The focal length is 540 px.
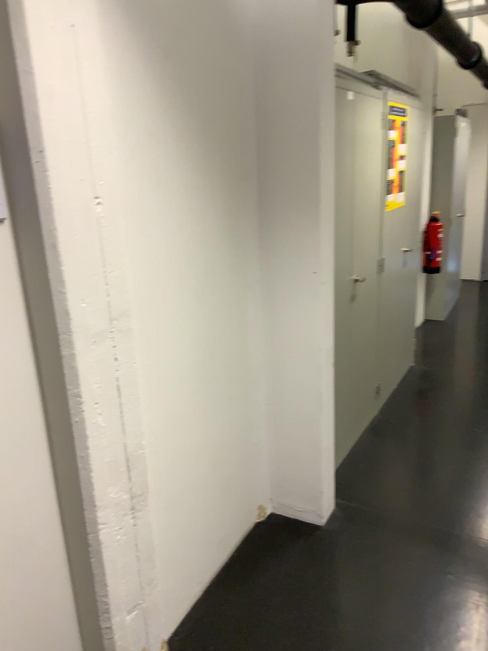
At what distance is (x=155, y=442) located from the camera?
1.74 meters

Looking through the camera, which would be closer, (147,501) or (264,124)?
(147,501)

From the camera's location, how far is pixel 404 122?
343 centimetres

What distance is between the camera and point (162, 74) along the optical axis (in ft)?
5.26

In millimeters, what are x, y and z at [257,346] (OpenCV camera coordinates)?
(58, 117, 2293)

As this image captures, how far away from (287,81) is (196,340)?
39.3 inches

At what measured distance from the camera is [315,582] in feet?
6.86

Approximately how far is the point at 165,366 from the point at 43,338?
474mm

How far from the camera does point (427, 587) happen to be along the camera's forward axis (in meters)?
2.03

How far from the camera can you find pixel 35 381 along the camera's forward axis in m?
1.41

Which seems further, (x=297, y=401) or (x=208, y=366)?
(x=297, y=401)

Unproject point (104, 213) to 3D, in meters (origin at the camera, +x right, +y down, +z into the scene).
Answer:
(-0.36, -0.27, 1.42)

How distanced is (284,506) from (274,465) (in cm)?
20

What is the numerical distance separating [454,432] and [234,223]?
1962mm

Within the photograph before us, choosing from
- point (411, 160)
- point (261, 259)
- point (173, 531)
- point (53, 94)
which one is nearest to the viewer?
point (53, 94)

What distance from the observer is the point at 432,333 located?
4941 millimetres

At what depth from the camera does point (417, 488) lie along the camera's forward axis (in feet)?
8.59

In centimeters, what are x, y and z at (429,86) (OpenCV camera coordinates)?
(166, -207, 482)

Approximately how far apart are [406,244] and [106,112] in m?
2.91

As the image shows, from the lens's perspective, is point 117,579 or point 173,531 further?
point 173,531

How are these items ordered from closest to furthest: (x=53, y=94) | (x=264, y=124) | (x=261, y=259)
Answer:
(x=53, y=94) → (x=264, y=124) → (x=261, y=259)

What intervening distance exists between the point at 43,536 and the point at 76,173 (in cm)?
98

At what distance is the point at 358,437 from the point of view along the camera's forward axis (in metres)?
3.11
